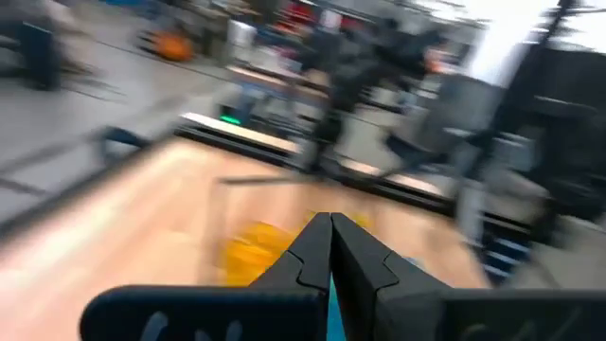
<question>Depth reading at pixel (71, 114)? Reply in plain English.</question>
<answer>The z-distance from the camera to pixel (71, 114) is 2679 mm.</answer>
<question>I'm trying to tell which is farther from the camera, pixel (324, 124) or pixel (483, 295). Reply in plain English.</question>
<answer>Depth comparison of pixel (324, 124) and pixel (483, 295): the farther is pixel (324, 124).</answer>
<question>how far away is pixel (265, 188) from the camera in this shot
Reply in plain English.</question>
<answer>Pixel (265, 188) lies at roughly 671 mm from the camera.</answer>
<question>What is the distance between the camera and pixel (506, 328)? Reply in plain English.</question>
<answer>Measured from the camera, pixel (506, 328) is 36 mm away.</answer>
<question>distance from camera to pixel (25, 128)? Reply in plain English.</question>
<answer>Seen from the camera, pixel (25, 128) lies at a depth of 2287 mm.</answer>
